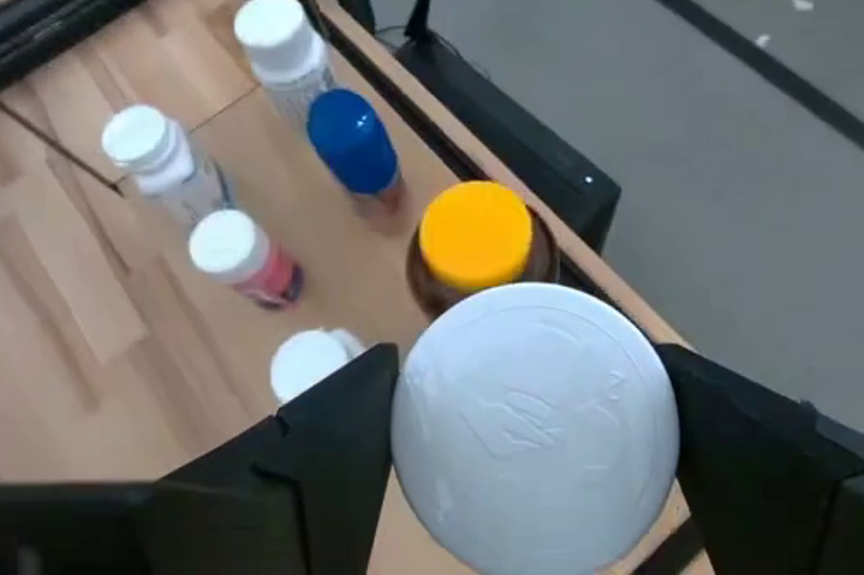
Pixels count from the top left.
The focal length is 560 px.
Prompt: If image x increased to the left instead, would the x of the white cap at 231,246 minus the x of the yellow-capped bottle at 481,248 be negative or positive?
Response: positive

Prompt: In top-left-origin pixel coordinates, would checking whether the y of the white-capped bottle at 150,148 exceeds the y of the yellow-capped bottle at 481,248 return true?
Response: no

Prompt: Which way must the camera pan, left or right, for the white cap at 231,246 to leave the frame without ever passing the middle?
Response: right

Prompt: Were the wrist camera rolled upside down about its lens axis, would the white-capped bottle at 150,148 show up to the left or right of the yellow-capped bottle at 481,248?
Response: right

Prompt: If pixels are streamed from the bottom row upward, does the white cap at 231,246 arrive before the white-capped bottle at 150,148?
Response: yes

